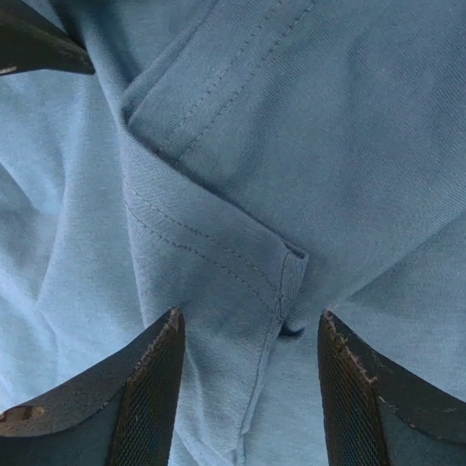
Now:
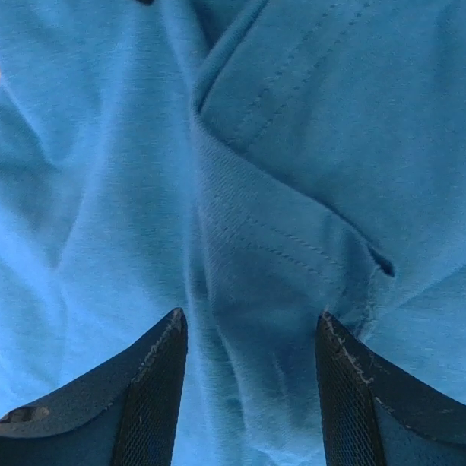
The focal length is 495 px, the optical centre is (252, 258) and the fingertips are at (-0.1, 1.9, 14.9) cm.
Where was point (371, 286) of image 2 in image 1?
[296, 298]
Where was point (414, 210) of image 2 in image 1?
[326, 222]
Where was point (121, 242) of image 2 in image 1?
[88, 275]
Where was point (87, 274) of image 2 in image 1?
[62, 304]
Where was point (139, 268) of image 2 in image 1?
[105, 297]
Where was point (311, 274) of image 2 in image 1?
[242, 286]
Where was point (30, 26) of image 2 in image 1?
[1, 93]
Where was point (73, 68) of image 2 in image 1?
[36, 126]
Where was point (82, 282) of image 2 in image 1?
[59, 311]
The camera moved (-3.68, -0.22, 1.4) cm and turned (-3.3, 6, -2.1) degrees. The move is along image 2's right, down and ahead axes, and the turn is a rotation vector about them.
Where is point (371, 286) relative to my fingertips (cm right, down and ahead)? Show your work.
In image 1: (296, 298)
Lens distortion: small
Corrected for the turn = (296, 298) rotated by (3.3, -6, 2.1) degrees = (243, 270)
Shift in x = 243 − 371 = -128 px
Pixels from centre = 243 − 252 = -9 px
Depth = (focal length × move right − pixels from centre × move ahead) ÷ shift = (495 × (-3.68) − (-9) × 1.4) ÷ (-128) = (-1821.6 − (-12.6)) ÷ (-128) = -1809 ÷ (-128) = 14.1 cm
Right of the camera = (x − centre x) × depth ÷ focal length = (371 − 252) × 14.1 ÷ 495 = 3.4 cm
Down from the camera = (y − centre y) × depth ÷ focal length = (286 − 258) × 14.1 ÷ 495 = 0.8 cm
From the fingertips = (right, down, depth) − fingertips = (3.4, 0.8, 14.1) − (-0.1, 1.9, 14.9) = (3.5, -1.1, -0.8) cm
Would the fingertips close on that exact spot? maybe
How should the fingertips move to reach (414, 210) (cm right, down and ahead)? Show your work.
In image 1: (326, 222)
Lens distortion: small
Corrected for the turn = (326, 222) rotated by (3.3, -6, 2.1) degrees = (276, 195)
Shift in x = 276 − 414 = -138 px
Pixels from centre = 276 − 252 = 24 px
Depth = (focal length × move right − pixels from centre × move ahead) ÷ shift = (495 × (-3.68) − 24 × 1.4) ÷ (-138) = (-1821.6 − 33.6) ÷ (-138) = -1855.2 ÷ (-138) = 13.4 cm
Right of the camera = (x − centre x) × depth ÷ focal length = (414 − 252) × 13.4 ÷ 495 = 4.4 cm
Down from the camera = (y − centre y) × depth ÷ focal length = (210 − 258) × 13.4 ÷ 495 = -1.3 cm
From the fingertips = (right, down, depth) − fingertips = (4.4, -1.3, 13.4) − (-0.1, 1.9, 14.9) = (4.5, -3.2, -1.5) cm
Would the fingertips close on that exact spot? no
